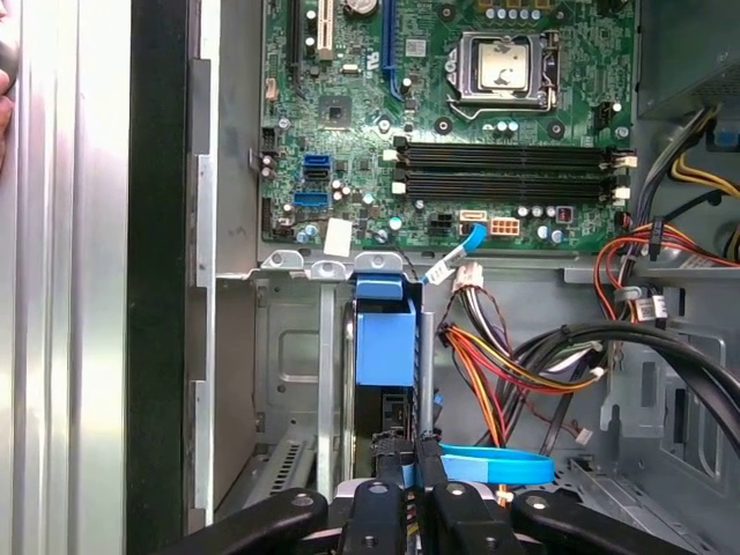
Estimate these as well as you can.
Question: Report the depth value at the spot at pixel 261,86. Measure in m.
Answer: 0.307

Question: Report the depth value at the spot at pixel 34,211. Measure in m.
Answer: 0.324

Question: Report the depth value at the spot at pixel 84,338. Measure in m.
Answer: 0.326

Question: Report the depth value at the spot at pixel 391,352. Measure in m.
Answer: 0.168

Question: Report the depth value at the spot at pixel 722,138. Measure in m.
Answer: 0.315

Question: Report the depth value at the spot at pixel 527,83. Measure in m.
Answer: 0.302

